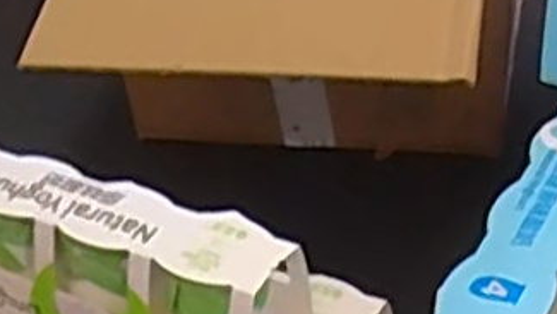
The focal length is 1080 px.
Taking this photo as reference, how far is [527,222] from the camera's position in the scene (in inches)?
21.55

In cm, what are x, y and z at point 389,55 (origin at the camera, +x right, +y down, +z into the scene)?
(7.0, -6.4, 68.2)

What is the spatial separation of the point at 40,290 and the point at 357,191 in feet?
1.315

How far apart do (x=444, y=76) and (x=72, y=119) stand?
451 millimetres

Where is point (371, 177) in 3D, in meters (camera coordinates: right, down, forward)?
(0.082, 0.018, 0.951)

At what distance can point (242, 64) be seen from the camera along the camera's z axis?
70.6 centimetres

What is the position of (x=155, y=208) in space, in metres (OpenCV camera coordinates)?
(-0.067, 0.028, 0.597)

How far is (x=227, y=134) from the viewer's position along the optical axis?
3.073ft

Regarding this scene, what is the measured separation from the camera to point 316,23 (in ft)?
2.343

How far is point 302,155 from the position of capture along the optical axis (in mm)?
960

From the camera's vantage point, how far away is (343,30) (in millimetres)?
703

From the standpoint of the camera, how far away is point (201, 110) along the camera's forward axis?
36.30 inches

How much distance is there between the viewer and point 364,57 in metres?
0.686

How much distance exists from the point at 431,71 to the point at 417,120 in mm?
223

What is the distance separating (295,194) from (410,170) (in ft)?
0.361

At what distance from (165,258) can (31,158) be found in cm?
12.8

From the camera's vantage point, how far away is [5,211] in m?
0.613
